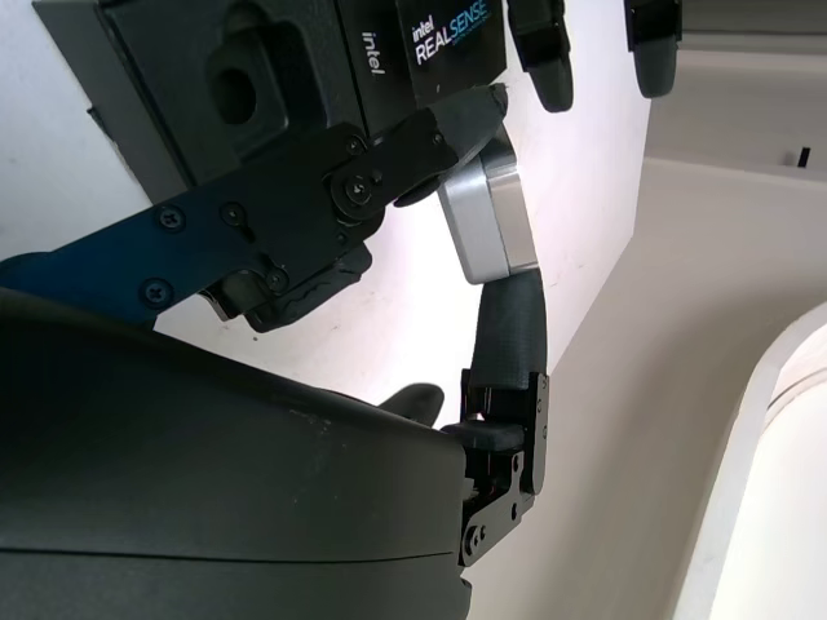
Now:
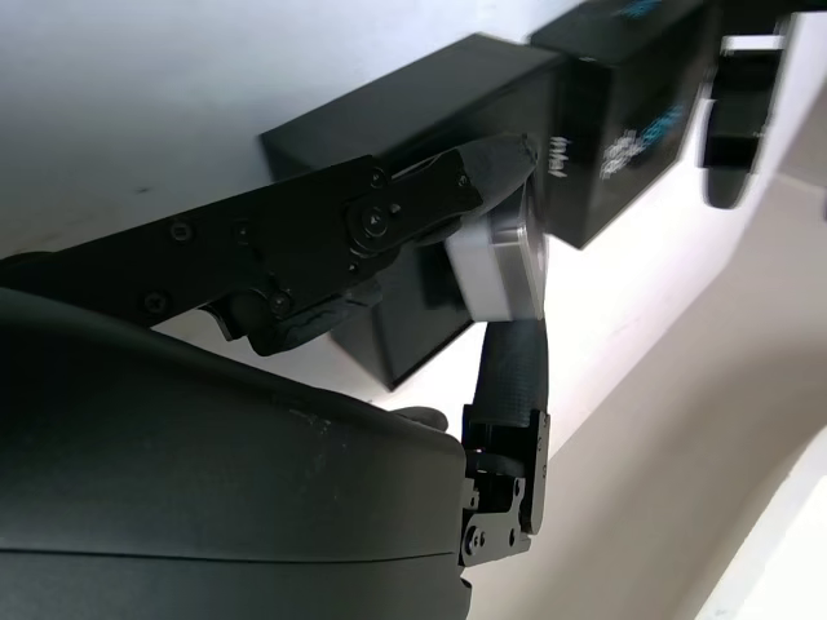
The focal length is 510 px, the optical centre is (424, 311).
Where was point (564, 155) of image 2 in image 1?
[376, 51]
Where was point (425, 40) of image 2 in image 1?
out of view
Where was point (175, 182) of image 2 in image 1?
out of view
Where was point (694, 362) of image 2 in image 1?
[616, 306]
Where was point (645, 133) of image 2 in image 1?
[452, 26]
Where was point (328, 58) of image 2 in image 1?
out of view
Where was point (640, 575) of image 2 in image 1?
[606, 510]
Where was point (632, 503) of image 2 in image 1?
[586, 445]
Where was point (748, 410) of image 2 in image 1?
[673, 337]
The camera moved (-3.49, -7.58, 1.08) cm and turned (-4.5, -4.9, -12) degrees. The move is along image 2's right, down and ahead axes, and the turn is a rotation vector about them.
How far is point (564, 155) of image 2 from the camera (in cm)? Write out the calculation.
Match in image 1: (376, 51)
Lens distortion: small
Corrected for the turn = (376, 51) rotated by (4.5, 4.9, 12) degrees = (480, -1)
Parallax in y = -1 − 155 = -156 px
Pixels from centre = -1 − 311 = -312 px
Depth = (focal length × move down − pixels from centre × move ahead) / parallax = (510 × (-7.58) − (-312) × 1.08) / (-156) = (-3865.8 − (-336.96)) / (-156) = -3528.84 / (-156) = 22.6 cm
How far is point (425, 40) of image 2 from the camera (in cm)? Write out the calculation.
Match in image 1: out of view, so can't triangulate
Depth by eye ≈ 16.1 cm
